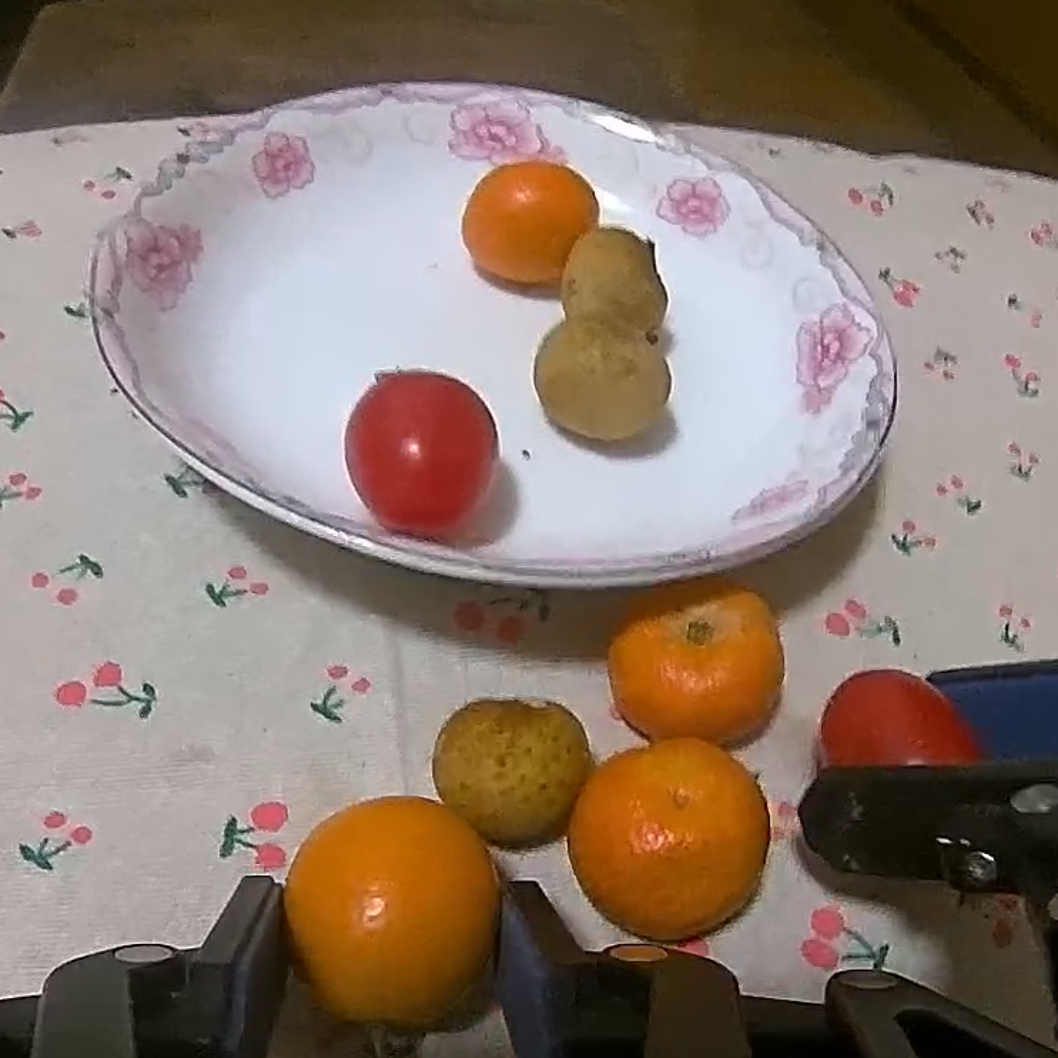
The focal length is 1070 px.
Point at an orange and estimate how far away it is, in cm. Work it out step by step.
Pixel: (666, 830)
Edges: (638, 749), (704, 932)
Size in the image = sqrt((704 - 638)^2 + (932 - 749)^2) = 195 px
True size: about 3.2 cm
Distance = focal length * true size / size in the image = 1070 * 3.2 / 195 = 17.6 cm
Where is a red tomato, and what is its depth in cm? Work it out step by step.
Pixel: (419, 437)
Edges: (345, 452), (495, 452)
Size in the image = 495 - 345 = 150 px
True size: about 2.9 cm
Distance = focal length * true size / size in the image = 1070 * 2.9 / 150 = 20.7 cm
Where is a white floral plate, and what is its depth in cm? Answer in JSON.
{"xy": [285, 263], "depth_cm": 26.0}
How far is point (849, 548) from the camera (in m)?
0.234
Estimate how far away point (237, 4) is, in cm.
40.6
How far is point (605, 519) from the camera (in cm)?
22.3
